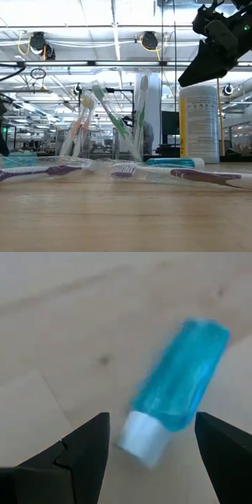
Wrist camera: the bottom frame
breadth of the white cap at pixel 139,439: 25 millimetres
